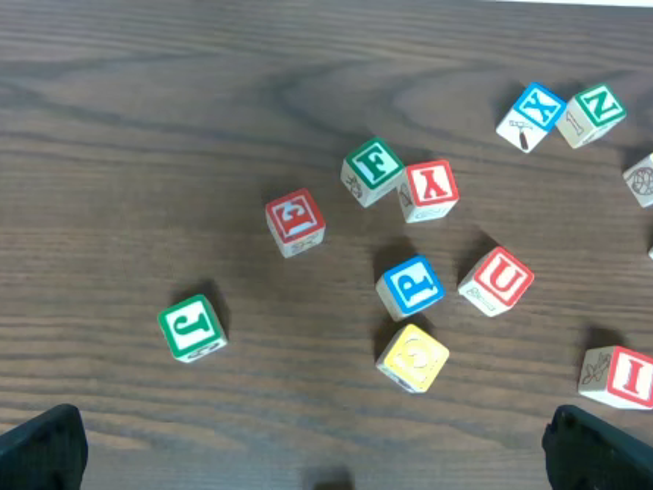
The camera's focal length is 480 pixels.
Query: In the photo, is the block at (x=619, y=380) further right or further left than the yellow cube at (x=411, y=361)?
A) left
B) right
Result: B)
Query: the move from the green-edged cube at (x=188, y=322) to the yellow cube at (x=411, y=361) in camera left/right, up/down, forward/back?
A) left 133mm, down 23mm, back 1mm
B) right 133mm, down 23mm, back 1mm
C) right 133mm, up 23mm, back 1mm
D) left 133mm, up 23mm, back 1mm
Result: B)
Query: Is 100mm of forward travel enough to carry the fingertips beyond the point where they line up with the block at (x=619, y=380)?
A) No
B) Yes
Result: A)
